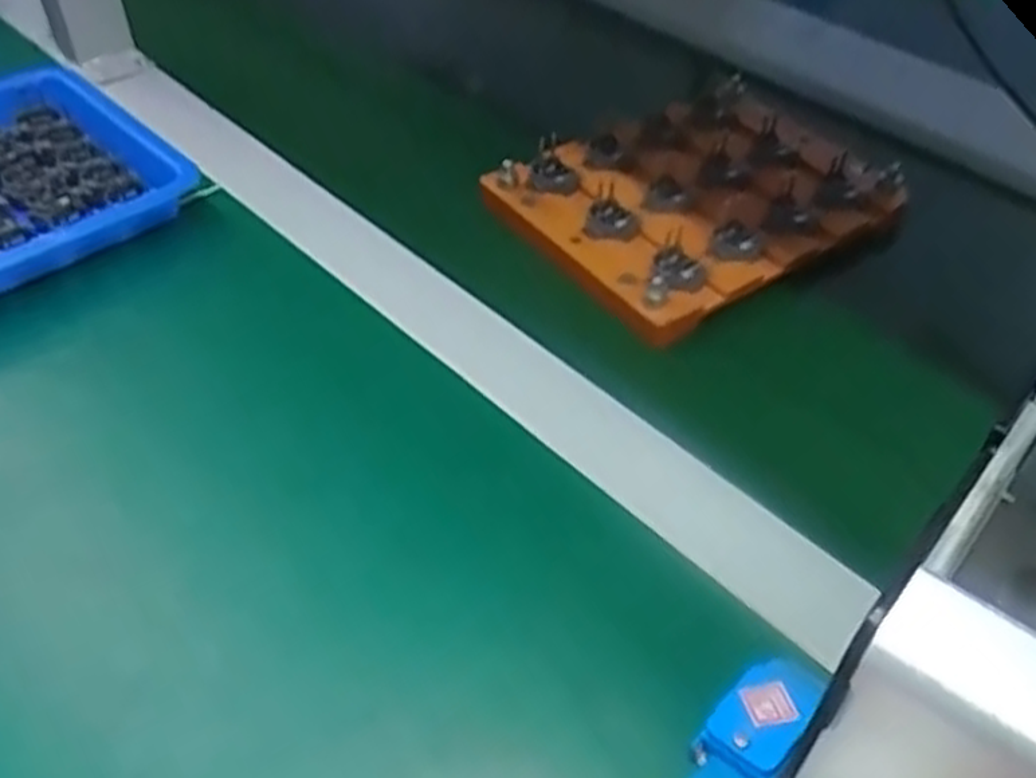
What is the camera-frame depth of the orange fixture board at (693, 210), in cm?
51.7
